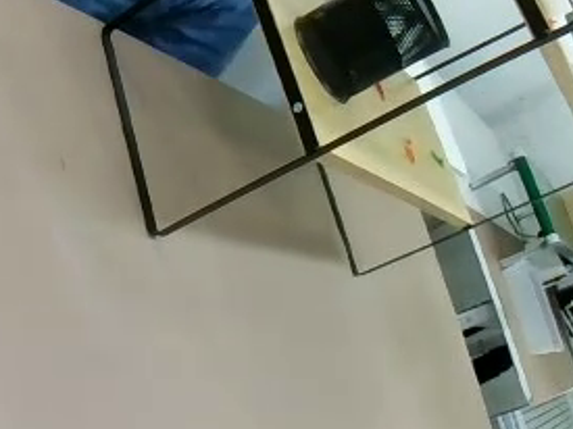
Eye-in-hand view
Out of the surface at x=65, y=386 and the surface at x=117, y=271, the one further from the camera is the surface at x=117, y=271.
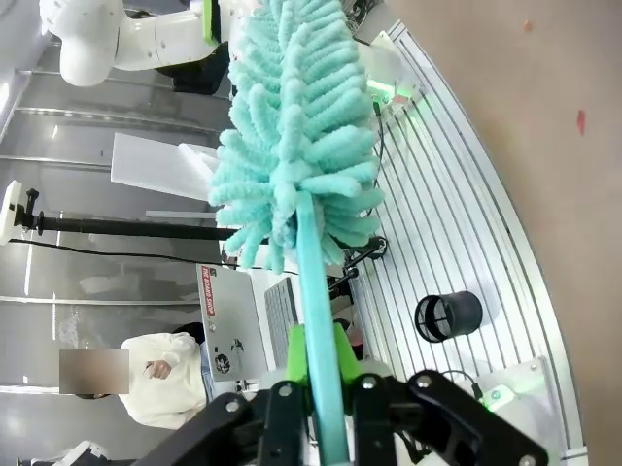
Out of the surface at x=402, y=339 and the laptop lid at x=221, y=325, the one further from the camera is the laptop lid at x=221, y=325.
